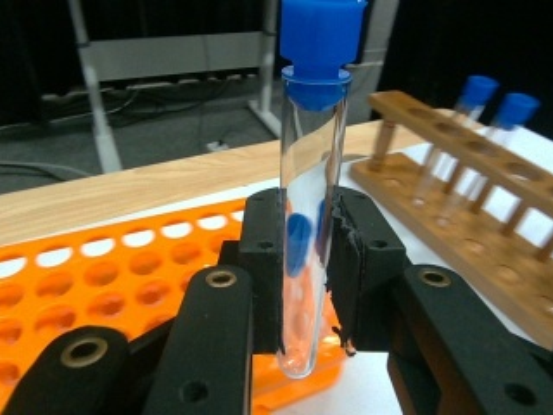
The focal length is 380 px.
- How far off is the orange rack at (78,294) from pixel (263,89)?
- Roughly 1695 mm.
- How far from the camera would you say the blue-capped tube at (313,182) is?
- The blue-capped tube at (313,182) sits about 76 mm away.
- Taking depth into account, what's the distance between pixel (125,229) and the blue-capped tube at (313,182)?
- Straight line: 176 mm.
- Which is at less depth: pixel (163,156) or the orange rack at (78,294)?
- It looks like the orange rack at (78,294) is nearer.
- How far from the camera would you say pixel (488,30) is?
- Close to 1075 mm.
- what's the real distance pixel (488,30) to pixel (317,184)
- Close to 1267 mm.
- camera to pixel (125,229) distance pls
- I'd say 222 mm.
